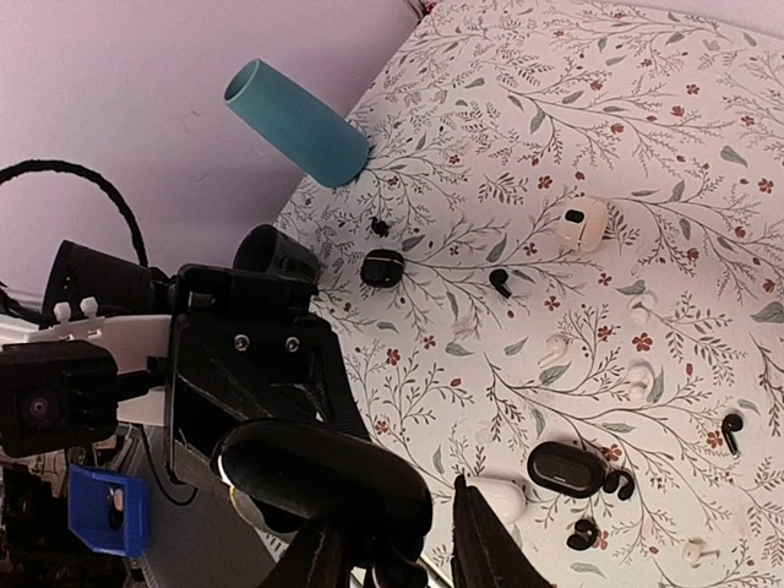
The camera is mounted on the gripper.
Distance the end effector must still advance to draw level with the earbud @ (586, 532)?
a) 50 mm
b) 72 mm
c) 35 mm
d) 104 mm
d) 104 mm
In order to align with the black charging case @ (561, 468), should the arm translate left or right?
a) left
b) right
b) right
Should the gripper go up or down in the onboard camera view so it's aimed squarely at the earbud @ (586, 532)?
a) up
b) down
b) down
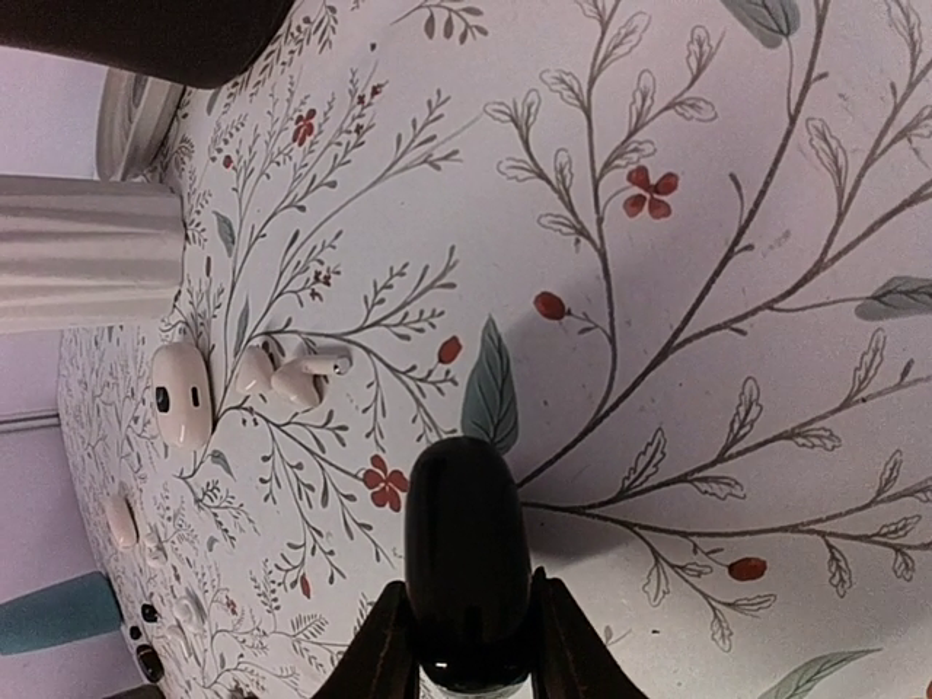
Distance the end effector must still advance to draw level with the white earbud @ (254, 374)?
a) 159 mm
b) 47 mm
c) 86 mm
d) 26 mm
c) 86 mm
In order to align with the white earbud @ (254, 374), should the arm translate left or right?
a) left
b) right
a) left
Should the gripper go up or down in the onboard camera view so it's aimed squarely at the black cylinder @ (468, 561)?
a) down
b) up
b) up
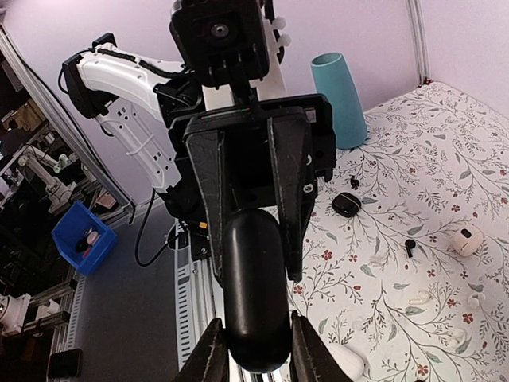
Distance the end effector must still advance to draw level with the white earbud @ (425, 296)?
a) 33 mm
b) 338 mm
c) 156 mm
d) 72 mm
c) 156 mm
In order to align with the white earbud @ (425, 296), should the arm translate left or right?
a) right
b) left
a) right
